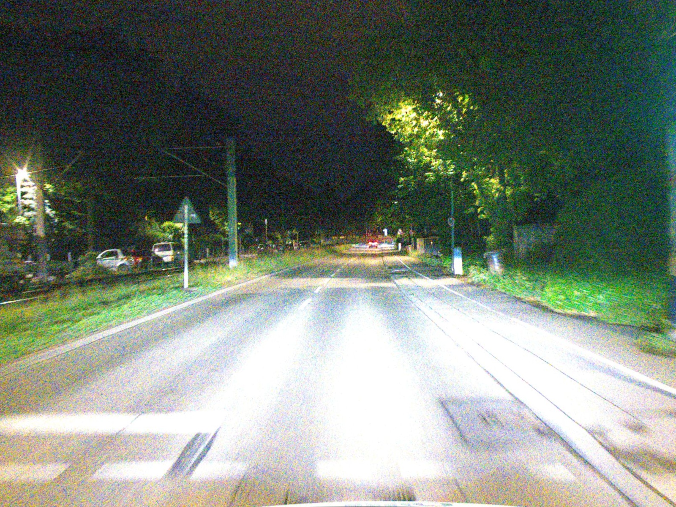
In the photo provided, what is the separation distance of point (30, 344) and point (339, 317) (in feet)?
20.4

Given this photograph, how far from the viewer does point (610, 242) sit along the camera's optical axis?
1216cm

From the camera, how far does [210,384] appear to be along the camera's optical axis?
7550 mm

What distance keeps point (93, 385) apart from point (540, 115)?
19988 millimetres

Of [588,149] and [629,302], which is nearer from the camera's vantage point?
[629,302]

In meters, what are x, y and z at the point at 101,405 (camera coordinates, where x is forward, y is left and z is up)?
(6.59, 2.25, -1.38)

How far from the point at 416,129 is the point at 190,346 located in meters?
20.2

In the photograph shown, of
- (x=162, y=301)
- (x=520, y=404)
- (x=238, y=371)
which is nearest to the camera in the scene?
(x=520, y=404)

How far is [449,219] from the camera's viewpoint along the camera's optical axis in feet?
104

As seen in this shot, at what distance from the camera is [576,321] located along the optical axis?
1187 centimetres

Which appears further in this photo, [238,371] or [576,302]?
[576,302]

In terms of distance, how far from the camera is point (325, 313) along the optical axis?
15.2m

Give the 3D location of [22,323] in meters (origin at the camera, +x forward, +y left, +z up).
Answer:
(12.67, 5.75, -1.22)

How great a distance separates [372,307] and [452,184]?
630 inches

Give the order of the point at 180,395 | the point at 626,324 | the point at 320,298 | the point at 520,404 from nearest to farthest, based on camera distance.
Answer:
the point at 520,404 → the point at 180,395 → the point at 626,324 → the point at 320,298

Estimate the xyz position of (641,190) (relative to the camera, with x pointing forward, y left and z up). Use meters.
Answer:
(12.01, -5.44, 1.08)

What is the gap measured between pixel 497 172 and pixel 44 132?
83.3 ft

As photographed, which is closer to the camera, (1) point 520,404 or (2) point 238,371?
(1) point 520,404

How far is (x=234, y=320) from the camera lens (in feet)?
45.3

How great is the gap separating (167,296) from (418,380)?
1108cm

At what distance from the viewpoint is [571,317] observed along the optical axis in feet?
41.0

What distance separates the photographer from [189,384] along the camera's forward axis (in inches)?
299

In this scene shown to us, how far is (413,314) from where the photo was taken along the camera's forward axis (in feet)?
48.8
